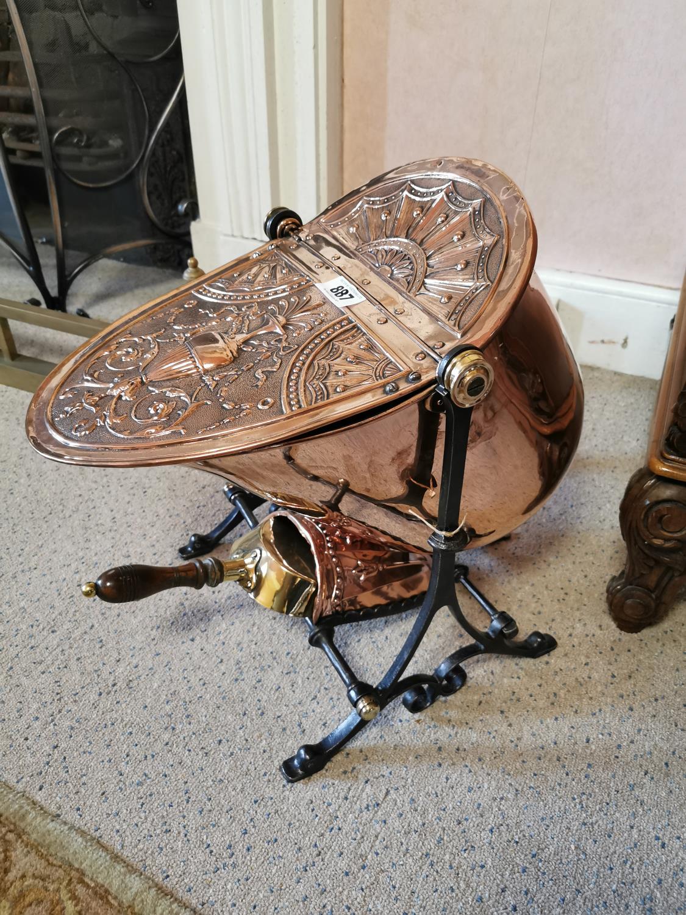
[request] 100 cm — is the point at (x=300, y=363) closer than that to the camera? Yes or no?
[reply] yes
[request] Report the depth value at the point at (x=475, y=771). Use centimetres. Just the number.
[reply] 79.4
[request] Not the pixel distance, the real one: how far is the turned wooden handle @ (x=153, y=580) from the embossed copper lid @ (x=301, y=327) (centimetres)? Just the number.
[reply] 24.3
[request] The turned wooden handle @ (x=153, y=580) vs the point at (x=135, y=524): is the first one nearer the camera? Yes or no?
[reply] yes
